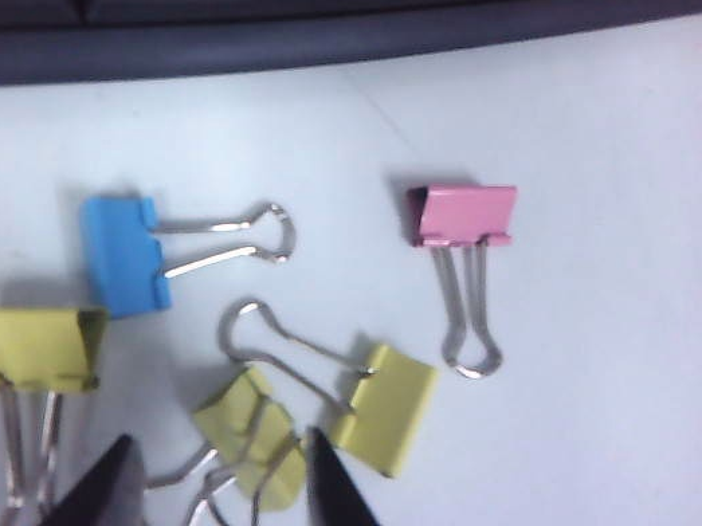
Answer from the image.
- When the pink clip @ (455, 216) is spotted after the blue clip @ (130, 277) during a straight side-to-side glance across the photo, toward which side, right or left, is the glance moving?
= right
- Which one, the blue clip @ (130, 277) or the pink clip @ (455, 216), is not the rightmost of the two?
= the blue clip
